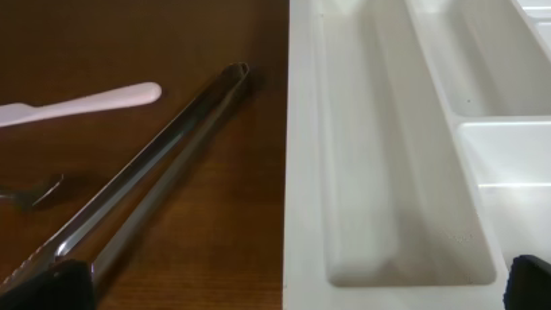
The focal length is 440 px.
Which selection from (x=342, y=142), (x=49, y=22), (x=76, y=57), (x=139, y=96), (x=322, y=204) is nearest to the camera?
(x=322, y=204)

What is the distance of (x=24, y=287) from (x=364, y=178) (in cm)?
22.5

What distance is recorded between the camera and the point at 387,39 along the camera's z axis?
14.29 inches

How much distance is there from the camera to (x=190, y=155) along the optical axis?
0.30 metres

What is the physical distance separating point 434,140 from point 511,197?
62 mm

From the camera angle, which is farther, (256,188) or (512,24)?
(512,24)

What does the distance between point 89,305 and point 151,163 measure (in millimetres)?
203

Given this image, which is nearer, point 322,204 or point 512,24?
point 322,204

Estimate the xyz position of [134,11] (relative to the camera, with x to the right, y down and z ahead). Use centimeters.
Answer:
(-13.9, -14.2, 43.2)

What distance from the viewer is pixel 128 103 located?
1.117 ft

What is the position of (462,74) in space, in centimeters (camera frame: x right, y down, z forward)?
(15.2, -6.5, 34.2)

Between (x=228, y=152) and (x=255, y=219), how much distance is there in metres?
0.06

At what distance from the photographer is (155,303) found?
0.24 metres

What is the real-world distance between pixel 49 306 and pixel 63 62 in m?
0.35

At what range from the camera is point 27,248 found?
0.27 meters

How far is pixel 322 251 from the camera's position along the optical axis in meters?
0.20

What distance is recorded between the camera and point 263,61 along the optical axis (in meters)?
0.37

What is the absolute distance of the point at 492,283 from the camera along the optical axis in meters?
0.18

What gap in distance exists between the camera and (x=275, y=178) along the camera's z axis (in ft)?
0.94

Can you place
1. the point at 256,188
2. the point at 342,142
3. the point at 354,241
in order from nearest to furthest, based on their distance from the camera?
the point at 354,241, the point at 256,188, the point at 342,142

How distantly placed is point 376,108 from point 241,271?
0.16m

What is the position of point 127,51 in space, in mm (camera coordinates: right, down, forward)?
(-130, -91, 387)

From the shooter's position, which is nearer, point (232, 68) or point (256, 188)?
point (256, 188)
